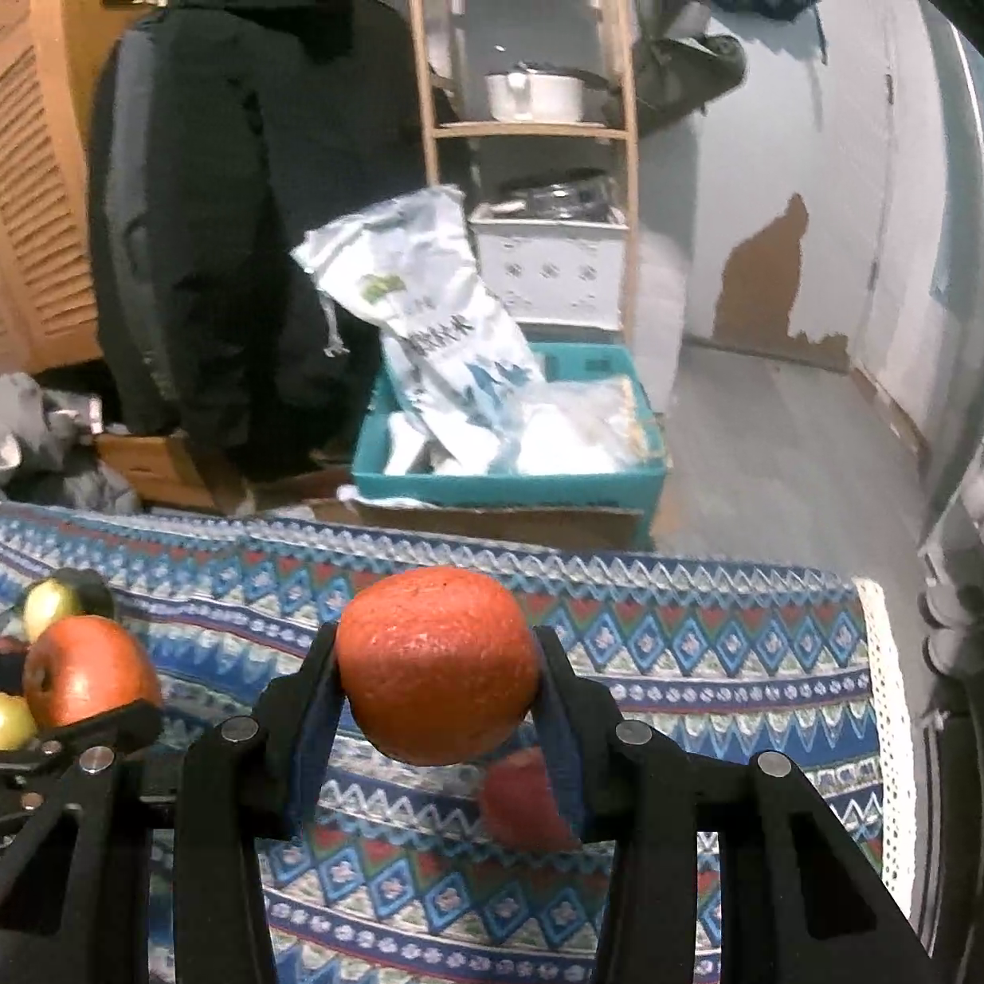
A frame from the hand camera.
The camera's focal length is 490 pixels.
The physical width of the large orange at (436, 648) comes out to 41 millimeters.
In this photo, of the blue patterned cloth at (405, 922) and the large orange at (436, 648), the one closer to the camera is the large orange.
